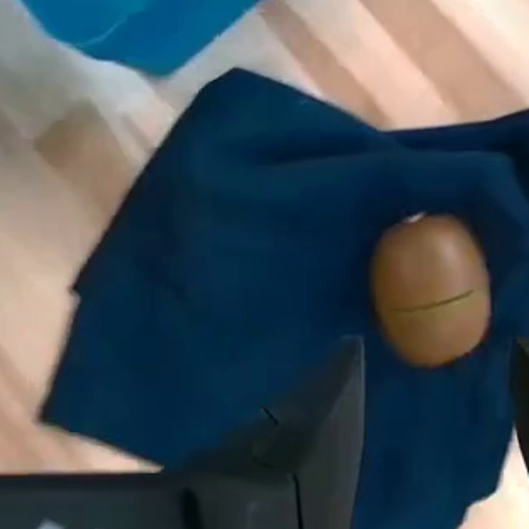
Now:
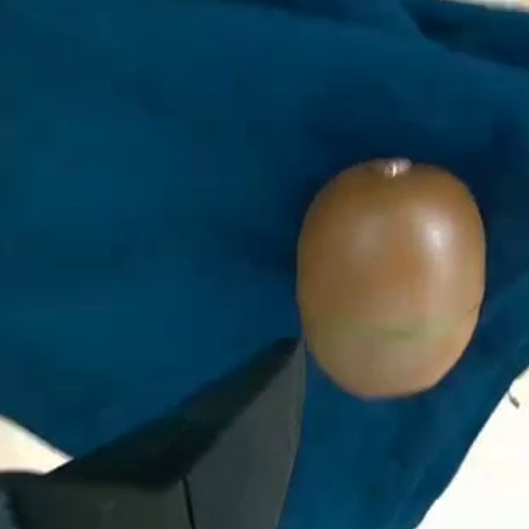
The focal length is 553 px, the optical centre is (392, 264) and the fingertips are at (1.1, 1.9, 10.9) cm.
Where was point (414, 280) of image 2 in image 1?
[441, 278]
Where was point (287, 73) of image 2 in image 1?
[343, 186]
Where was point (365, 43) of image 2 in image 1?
[381, 161]
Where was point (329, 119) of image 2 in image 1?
[370, 204]
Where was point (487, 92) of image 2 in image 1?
[455, 169]
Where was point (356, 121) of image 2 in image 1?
[386, 201]
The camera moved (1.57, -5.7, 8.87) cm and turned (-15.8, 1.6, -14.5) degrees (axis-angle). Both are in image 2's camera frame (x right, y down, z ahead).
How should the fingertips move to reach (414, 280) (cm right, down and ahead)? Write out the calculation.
Match in image 1: (441, 278)
Lens distortion: small
With the camera's turn undone = (441, 278) rotated by (15.8, -1.6, 14.5) degrees = (441, 135)
Parallax in y = 135 − 280 = -145 px
Pixels from centre = 135 − 264 = -129 px
Depth = (focal length × move down − pixels from centre × move ahead) ÷ parallax = (553 × (-5.7) − (-129) × 8.87) ÷ (-145) = (-3152.1 − (-1144.23)) ÷ (-145) = -2007.87 ÷ (-145) = 13.8 cm
Right of the camera = (x − centre x) × depth ÷ focal length = (414 − 392) × 13.8 ÷ 553 = 0.5 cm
Down from the camera = (y − centre y) × depth ÷ focal length = (280 − 264) × 13.8 ÷ 553 = 0.4 cm
From the fingertips = (right, down, depth) − fingertips = (0.5, 0.4, 13.8) − (1.1, 1.9, 10.9) = (-0.6, -1.5, 2.9) cm
Would closing now pinch that exact spot? no
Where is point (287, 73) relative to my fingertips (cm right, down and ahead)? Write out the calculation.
Match in image 1: (343, 186)
Lens distortion: small
With the camera's turn undone = (343, 186) rotated by (15.8, -1.6, 14.5) degrees = (366, 8)
Parallax in x = 366 − 287 = 79 px
Pixels from centre = 366 − 392 = -26 px
Depth = (focal length × move right − pixels from centre × move ahead) ÷ parallax = (553 × 1.57 − (-26) × 8.87) ÷ 79 = (868.21 − (-230.62)) ÷ 79 = 1098.83 ÷ 79 = 13.9 cm
Right of the camera = (x − centre x) × depth ÷ focal length = (287 − 392) × 13.9 ÷ 553 = -2.6 cm
Down from the camera = (y − centre y) × depth ÷ focal length = (73 − 264) × 13.9 ÷ 553 = -4.8 cm
From the fingertips = (right, down, depth) − fingertips = (-2.6, -4.8, 13.9) − (1.1, 1.9, 10.9) = (-3.7, -6.7, 3.0) cm
Would closing now pinch that exact spot? no
